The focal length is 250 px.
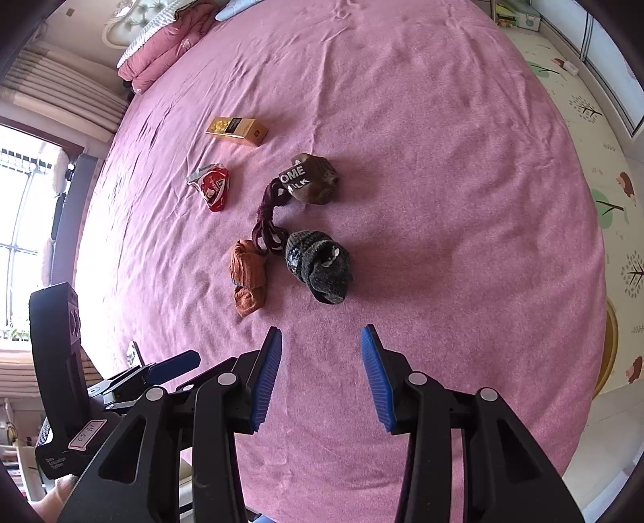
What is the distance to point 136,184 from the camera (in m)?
0.576

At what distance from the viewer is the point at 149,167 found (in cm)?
54.9

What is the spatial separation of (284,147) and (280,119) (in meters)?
0.066

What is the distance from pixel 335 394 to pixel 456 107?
375 mm

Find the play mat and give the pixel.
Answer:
[583,105]

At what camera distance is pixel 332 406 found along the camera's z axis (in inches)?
9.46

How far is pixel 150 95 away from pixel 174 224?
1.191m

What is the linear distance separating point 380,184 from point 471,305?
0.159 meters

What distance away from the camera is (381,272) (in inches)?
9.59

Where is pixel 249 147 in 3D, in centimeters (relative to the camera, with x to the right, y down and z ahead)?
(-11.7, -20.3, 36.1)

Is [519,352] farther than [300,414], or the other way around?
[300,414]

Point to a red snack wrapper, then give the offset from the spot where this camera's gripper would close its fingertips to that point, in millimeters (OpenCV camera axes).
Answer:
(213,185), offset (-173, -172, 224)

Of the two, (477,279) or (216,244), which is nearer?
(477,279)

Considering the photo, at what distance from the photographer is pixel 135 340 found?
17.88 inches

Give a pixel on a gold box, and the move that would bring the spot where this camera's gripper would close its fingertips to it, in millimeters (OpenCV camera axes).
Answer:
(236, 130), offset (-135, -261, 204)

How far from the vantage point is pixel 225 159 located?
382 mm

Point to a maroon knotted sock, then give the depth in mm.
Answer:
(267, 225), 281 mm

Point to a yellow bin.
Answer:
(606, 350)

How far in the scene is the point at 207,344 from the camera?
33.6cm

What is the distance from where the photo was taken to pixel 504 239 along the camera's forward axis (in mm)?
197

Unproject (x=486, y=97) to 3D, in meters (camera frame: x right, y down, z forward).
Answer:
(0.220, -0.229, 0.209)

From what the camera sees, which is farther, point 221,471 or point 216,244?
point 216,244

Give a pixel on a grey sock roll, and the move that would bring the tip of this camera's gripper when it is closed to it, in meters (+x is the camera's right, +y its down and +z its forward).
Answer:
[319, 267], offset (-0.002, -0.039, 0.088)
